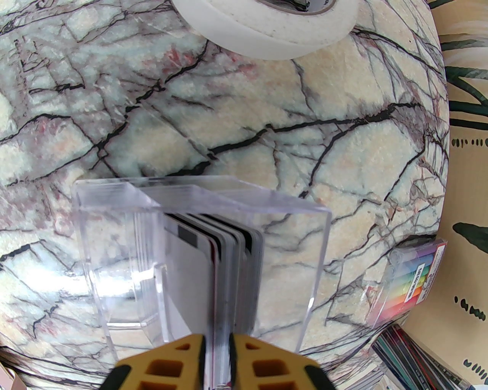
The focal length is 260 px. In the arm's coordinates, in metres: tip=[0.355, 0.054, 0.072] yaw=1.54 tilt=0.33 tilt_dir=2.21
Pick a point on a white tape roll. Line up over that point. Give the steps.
White tape roll: pixel (275, 34)
Where the gripper would land: (226, 323)
Offset right in the picture ≈ 0.035 m
Offset up in the picture ≈ 0.119 m
Picture right, in the arm's axes = (cos(yaw), sin(yaw)) = (cos(1.54), sin(1.54)) = (0.031, 1.000)
Picture up, in the arm's axes = (-sin(yaw), cos(yaw)) = (-1.000, 0.031)
Move = offset right × picture right + offset up × picture up = 0.035 × (0.031, 1.000) + 0.119 × (-1.000, 0.031) = (-0.118, 0.039) m
Goal = tip + move = (0.355, 0.054) + (-0.118, 0.039) = (0.237, 0.093) m
Distance to move = √((-0.118)² + 0.039²) = 0.124 m
Lined up already (within 0.02 m)? 0.124 ≥ 0.02, so no
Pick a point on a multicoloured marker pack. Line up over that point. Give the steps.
Multicoloured marker pack: pixel (412, 289)
Where the gripper would land: (226, 323)
Offset right in the picture ≈ 0.247 m
Offset up in the picture ≈ -0.097 m, ignoring height (the point only appears above the landing spot because of the viewpoint)
Picture right, in the arm's axes = (cos(yaw), sin(yaw)) = (cos(1.54), sin(1.54)) = (0.031, 1.000)
Picture up, in the arm's axes = (-sin(yaw), cos(yaw)) = (-1.000, 0.031)
Move = offset right × picture right + offset up × picture up = 0.247 × (0.031, 1.000) + (-0.097) × (-1.000, 0.031) = (0.105, 0.244) m
Goal = tip + move = (0.355, 0.054) + (0.105, 0.244) = (0.460, 0.298) m
Distance to move = √(0.105² + 0.244²) = 0.266 m
Lined up already (within 0.02 m)? 0.266 ≥ 0.02, so no
